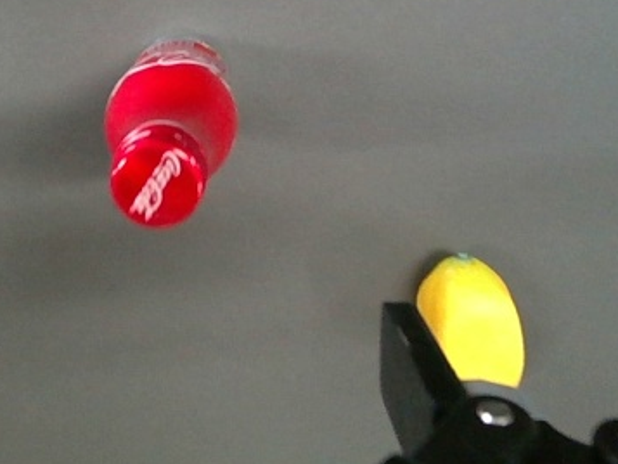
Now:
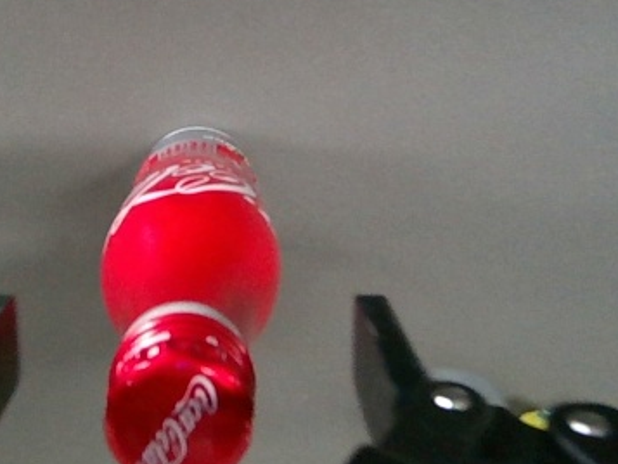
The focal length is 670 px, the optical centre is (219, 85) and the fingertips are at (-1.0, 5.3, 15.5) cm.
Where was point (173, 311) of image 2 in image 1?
[152, 124]
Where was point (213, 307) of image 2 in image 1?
[181, 122]
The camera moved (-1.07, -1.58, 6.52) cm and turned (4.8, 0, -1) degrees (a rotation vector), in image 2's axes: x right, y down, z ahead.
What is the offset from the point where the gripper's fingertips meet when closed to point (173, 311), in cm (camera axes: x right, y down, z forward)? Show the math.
In image 1: (152, 124)
Lens distortion: small
With the camera's turn undone = (152, 124) rotated by (-4.8, 0, 1) degrees = (150, 180)
Disparity in y = 180 - 311 = -131 px
Pixels from centre = 180 - 85 = 95 px
Depth = (focal length * move down - pixels from centre * move ahead) / disparity = (670 * (-1.58) - 95 * 6.52) / (-131) = (-1058.6 - 619.4) / (-131) = -1678 / (-131) = 12.8 cm
Right of the camera = (x - centre x) * depth / focal length = (173 - 219) * 12.8 / 670 = -0.9 cm
Down from the camera = (y - centre y) * depth / focal length = (311 - 85) * 12.8 / 670 = 4.3 cm
From the fingertips = (right, down, depth) - fingertips = (-0.9, 4.3, 12.8) - (-1.0, 5.3, 15.5) = (0.1, -1.0, -2.7) cm
Between the fingers? maybe
